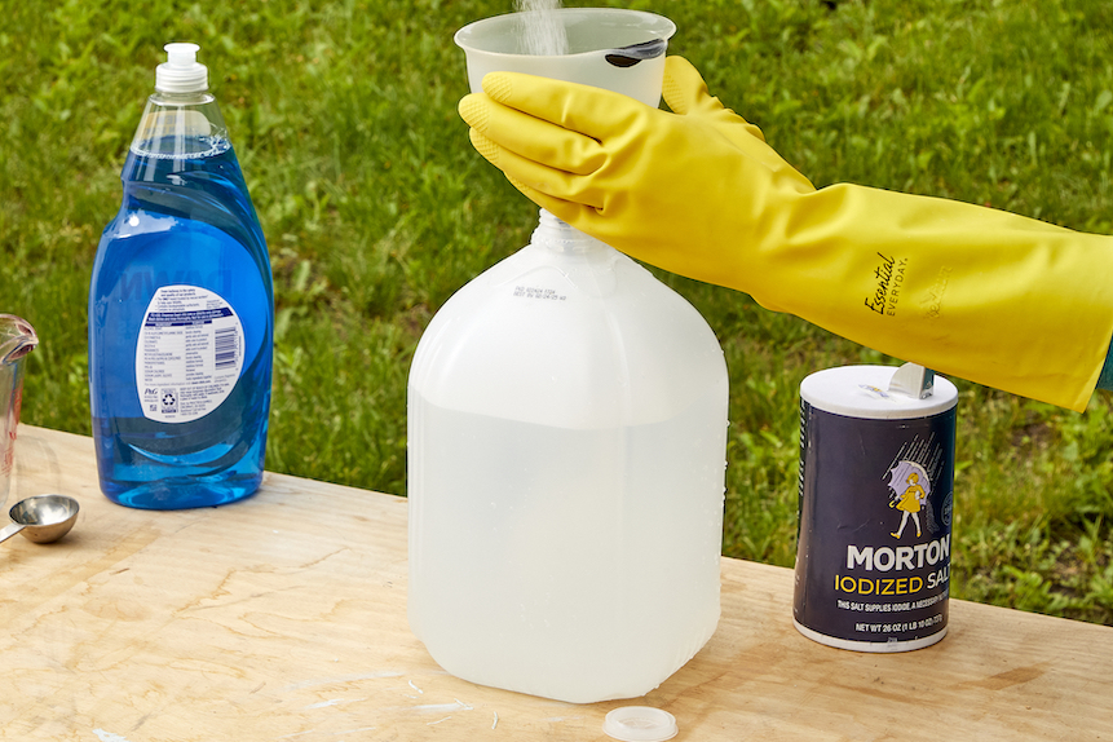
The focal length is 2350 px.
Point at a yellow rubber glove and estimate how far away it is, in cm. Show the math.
Location: (808, 234)
Edges: (459, 104), (1107, 345)
Size in the image = √((1107 − 459)² + (345 − 104)²) = 691 px
Actual size ≈ 34.0 cm
Distance = focal length × actual size ÷ size in the image = 2350 × 34.0 ÷ 691 = 115.6 cm
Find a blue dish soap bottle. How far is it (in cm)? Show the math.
Location: (180, 313)
Edges: (180, 503), (185, 43)
Size in the image = √((185 − 180)² + (503 − 43)²) = 460 px
Actual size ≈ 25.6 cm
Distance = focal length × actual size ÷ size in the image = 2350 × 25.6 ÷ 460 = 130.8 cm
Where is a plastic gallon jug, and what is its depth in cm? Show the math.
Location: (568, 477)
Edges: (564, 696), (568, 226)
Size in the image = √((568 − 564)² + (696 − 226)²) = 470 px
Actual size ≈ 23.1 cm
Distance = focal length × actual size ÷ size in the image = 2350 × 23.1 ÷ 470 = 115.5 cm
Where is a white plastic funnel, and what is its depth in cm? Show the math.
Location: (588, 43)
Edges: (453, 40), (665, 52)
Size in the image = √((665 − 453)² + (52 − 40)²) = 212 px
Actual size ≈ 10.6 cm
Distance = focal length × actual size ÷ size in the image = 2350 × 10.6 ÷ 212 = 117.5 cm
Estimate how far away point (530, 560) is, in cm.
115.4
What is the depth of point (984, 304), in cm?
114.8
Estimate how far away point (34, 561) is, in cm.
128.4
